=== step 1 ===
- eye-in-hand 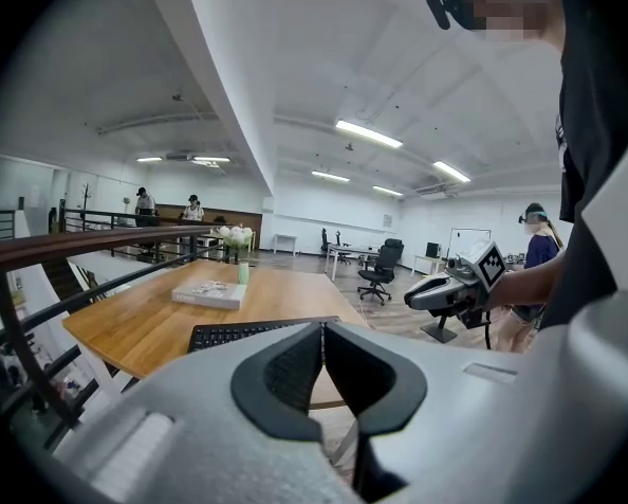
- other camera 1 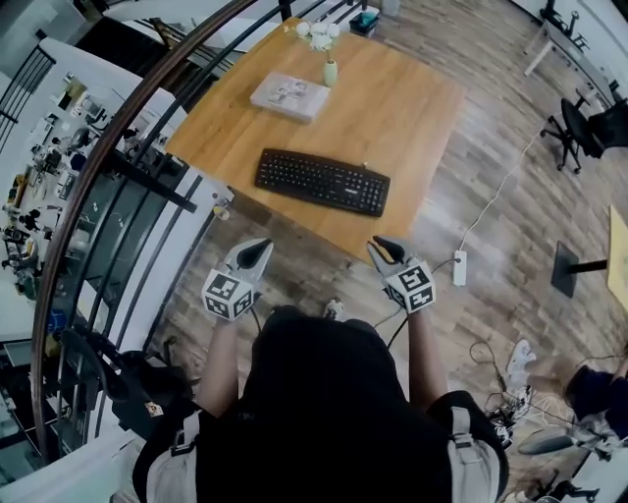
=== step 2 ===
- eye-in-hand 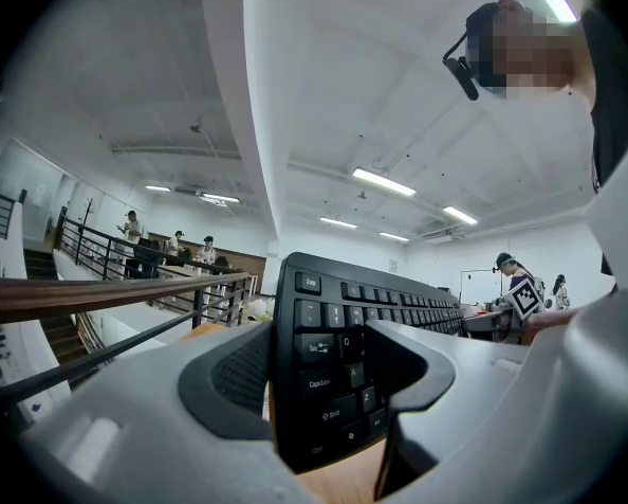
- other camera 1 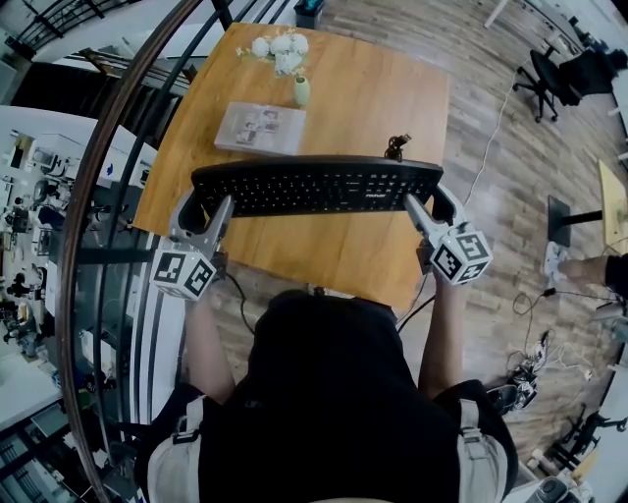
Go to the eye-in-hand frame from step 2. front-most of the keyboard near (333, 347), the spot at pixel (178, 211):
The keyboard near (333, 347).
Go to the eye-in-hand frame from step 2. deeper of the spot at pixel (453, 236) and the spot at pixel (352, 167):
The spot at pixel (453, 236).
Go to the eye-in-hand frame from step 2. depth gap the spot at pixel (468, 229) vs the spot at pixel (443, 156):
1.36 m.
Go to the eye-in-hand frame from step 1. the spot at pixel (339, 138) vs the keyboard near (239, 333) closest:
The keyboard near (239, 333).
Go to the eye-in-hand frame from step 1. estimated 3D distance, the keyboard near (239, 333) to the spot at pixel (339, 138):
4.45 m.
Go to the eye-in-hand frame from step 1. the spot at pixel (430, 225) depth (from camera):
4.79 m.
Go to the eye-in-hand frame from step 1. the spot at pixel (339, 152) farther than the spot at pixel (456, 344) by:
2.76 m.
